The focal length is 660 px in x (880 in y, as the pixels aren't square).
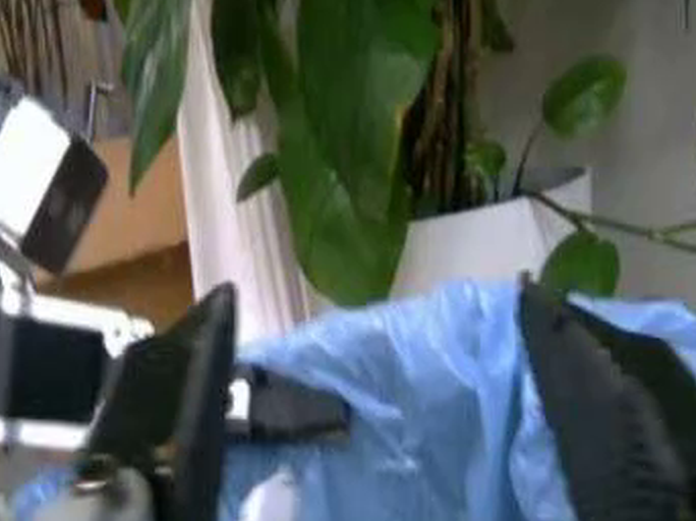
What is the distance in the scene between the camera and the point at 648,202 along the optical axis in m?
1.024

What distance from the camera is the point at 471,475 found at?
0.222 m

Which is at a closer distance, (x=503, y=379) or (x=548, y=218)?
(x=503, y=379)

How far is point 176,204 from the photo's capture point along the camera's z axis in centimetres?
115.8

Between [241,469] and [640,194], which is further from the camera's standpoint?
[640,194]

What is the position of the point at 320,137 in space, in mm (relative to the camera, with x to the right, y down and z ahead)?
(-27, -88, 641)

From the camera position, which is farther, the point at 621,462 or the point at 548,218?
the point at 548,218

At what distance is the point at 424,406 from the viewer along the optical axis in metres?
0.224

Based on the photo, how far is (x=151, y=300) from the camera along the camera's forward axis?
118.2 cm

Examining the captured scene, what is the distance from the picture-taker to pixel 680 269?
978mm

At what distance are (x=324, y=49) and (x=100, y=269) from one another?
644 mm

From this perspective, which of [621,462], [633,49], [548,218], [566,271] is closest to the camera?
[621,462]

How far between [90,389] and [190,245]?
34.42 inches

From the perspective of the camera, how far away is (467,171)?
2.458 ft

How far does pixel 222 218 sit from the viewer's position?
1067 mm

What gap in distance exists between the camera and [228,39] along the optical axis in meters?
0.919

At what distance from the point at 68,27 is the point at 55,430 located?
193.2 centimetres

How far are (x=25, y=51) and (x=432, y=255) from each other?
1.663 m

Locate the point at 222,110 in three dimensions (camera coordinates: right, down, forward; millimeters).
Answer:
(-200, -177, 1051)

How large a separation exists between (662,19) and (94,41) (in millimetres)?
1537

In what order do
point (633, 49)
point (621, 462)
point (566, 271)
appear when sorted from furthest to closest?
point (633, 49)
point (566, 271)
point (621, 462)

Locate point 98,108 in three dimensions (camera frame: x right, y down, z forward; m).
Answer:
(-0.622, -0.282, 1.626)

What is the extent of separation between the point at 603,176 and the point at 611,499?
1.034 m
